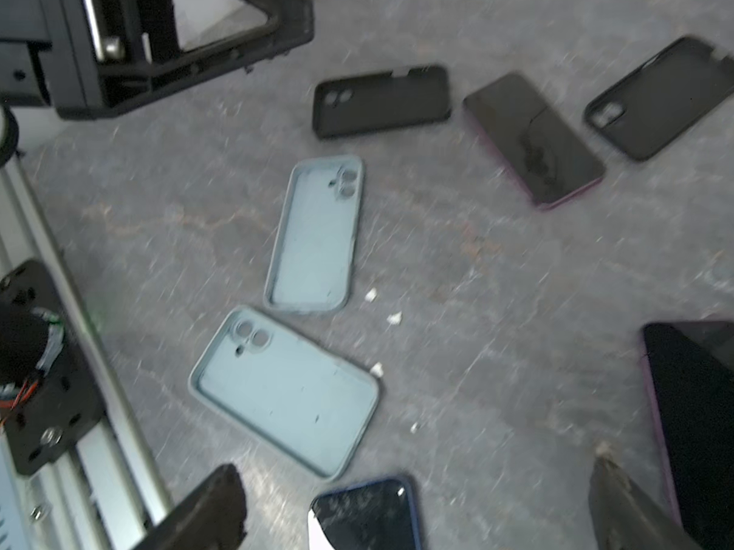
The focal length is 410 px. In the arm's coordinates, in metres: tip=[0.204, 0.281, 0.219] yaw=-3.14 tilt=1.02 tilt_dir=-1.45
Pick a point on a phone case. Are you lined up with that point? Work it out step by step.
Phone case: at (267, 377)
Where the gripper would land if it went straight down: (467, 505)
Gap right in the image ≈ -0.154 m
Gap up in the image ≈ 0.084 m
Image right, in the arm's axes = (cos(yaw), sin(yaw)) = (cos(-3.14), sin(-3.14)) = (-1.000, -0.002)
Image up, in the arm's axes = (-sin(yaw), cos(yaw)) = (0.002, -1.000)
Move = gap right × image right + gap up × image up = -0.154 × (-1.000, -0.002) + 0.084 × (0.002, -1.000) = (0.154, -0.084) m
Target = tip + move = (0.204, 0.281) + (0.154, -0.084) = (0.358, 0.197) m
Length of the move = √(0.154² + (-0.084)²) = 0.175 m
Lined up (within 0.02 m)? 0.175 ≥ 0.02, so no
